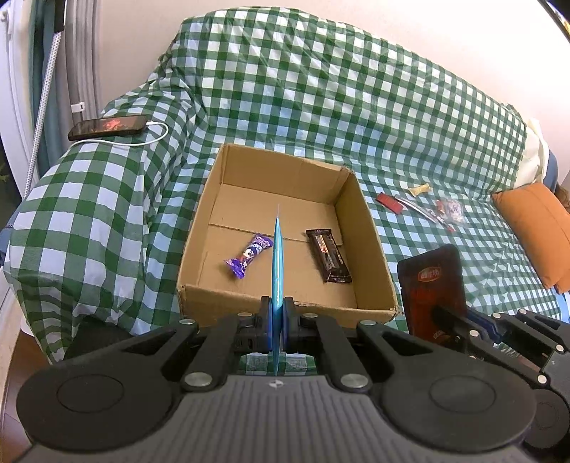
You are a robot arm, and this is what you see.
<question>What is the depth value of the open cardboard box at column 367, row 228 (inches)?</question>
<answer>17.6in</answer>
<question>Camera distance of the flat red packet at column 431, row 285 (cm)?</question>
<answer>19.0cm</answer>
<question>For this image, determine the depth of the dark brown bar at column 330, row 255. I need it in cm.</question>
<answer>47.5cm</answer>
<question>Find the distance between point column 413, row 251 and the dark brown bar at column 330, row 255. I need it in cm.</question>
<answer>27.7cm</answer>
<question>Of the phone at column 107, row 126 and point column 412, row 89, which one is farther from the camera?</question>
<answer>point column 412, row 89</answer>
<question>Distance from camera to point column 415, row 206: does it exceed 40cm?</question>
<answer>yes</answer>
